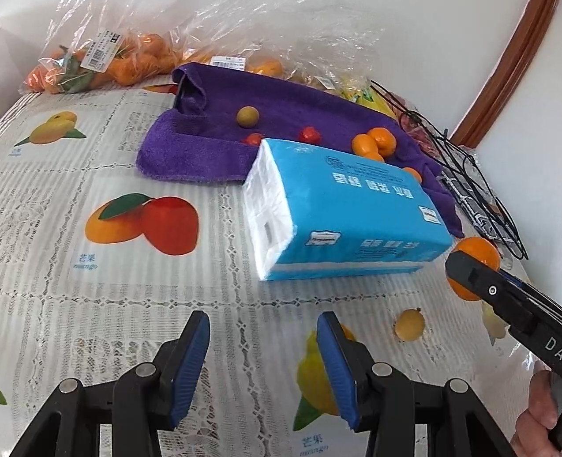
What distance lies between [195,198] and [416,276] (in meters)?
0.21

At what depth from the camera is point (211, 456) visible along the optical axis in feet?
0.30

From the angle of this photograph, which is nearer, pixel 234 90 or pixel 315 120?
pixel 234 90

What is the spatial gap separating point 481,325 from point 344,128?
0.33m

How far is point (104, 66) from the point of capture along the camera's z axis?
23.6 cm

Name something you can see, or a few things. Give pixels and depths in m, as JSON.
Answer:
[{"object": "small yellowish fruit", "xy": [409, 325], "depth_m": 0.169}, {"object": "table", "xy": [47, 216], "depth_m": 0.143}]

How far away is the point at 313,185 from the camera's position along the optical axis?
0.16 meters

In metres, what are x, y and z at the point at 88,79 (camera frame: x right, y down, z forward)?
(-0.243, -0.201, 0.247)

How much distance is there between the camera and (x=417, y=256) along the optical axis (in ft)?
0.65

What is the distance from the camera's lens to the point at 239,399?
11.9cm

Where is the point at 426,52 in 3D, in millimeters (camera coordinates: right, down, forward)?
(331, -400, 450)

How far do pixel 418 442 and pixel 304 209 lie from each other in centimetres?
17.7

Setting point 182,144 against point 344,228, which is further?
point 182,144

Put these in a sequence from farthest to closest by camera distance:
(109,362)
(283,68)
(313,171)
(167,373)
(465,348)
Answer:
(283,68), (465,348), (313,171), (109,362), (167,373)

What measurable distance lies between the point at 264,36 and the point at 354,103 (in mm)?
177

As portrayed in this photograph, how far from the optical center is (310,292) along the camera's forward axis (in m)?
0.18

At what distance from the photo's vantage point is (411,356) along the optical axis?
174 millimetres

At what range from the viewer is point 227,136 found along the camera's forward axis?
0.863 ft
